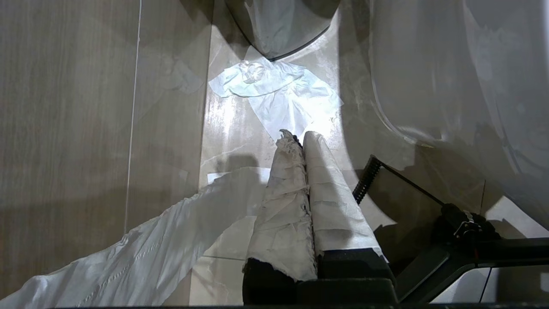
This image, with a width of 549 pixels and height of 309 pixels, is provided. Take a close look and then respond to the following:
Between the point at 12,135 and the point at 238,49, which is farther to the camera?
the point at 238,49

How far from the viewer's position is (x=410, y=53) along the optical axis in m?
0.434

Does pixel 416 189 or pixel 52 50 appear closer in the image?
pixel 52 50

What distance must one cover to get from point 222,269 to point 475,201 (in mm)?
532

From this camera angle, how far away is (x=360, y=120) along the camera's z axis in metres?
0.552

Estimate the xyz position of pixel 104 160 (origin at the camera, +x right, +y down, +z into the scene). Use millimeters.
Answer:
(-158, 1, 256)

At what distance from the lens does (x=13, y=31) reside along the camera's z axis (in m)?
0.158

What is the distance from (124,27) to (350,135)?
417 mm

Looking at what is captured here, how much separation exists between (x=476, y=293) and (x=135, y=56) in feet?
1.510

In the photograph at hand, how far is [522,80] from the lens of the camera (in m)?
0.185

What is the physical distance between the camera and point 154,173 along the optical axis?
0.365m

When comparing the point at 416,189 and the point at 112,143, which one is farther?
the point at 416,189

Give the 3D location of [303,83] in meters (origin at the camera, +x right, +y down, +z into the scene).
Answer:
(0.054, -0.147, 0.545)

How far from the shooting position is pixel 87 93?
222mm

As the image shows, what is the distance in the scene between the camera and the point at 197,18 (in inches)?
18.09

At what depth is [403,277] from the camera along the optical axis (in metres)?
0.389

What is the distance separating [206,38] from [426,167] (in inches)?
19.50

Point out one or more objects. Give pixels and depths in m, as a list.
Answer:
- tissue (279, 92): 0.547 m
